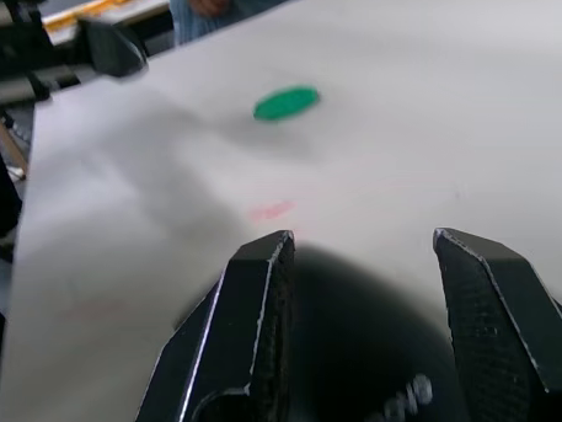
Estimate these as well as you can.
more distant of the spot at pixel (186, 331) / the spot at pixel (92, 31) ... the spot at pixel (92, 31)
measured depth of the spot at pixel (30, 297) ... 0.246 m
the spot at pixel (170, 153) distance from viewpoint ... 0.356 m
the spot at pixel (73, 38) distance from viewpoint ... 0.259 m
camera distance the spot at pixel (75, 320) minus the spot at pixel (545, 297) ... 0.151 m
